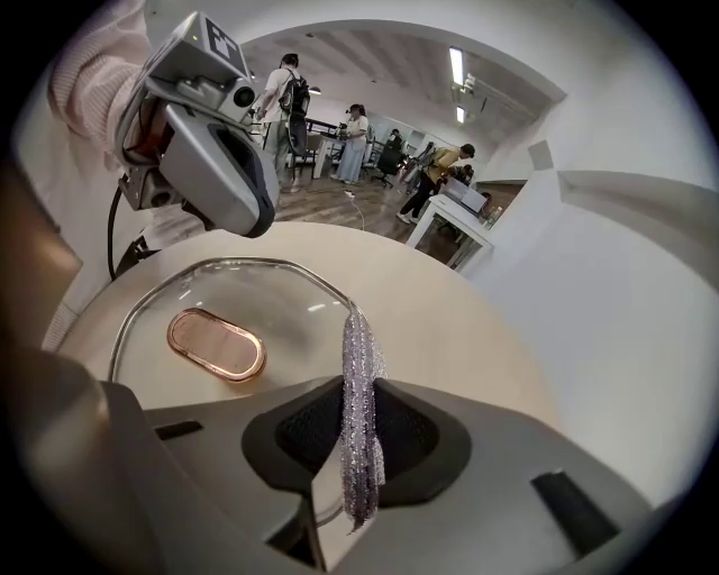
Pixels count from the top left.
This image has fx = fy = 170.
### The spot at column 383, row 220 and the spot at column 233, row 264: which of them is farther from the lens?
The spot at column 383, row 220.

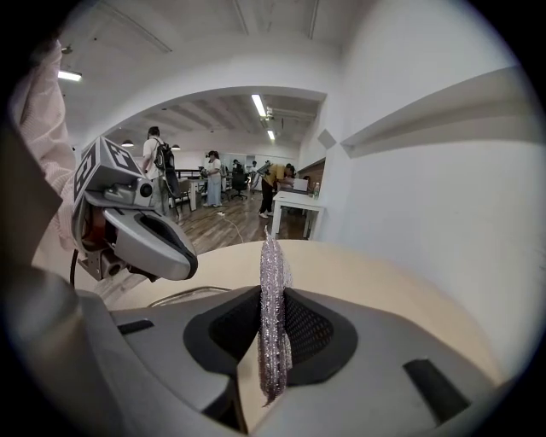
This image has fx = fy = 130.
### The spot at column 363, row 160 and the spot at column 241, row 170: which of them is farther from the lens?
The spot at column 241, row 170.

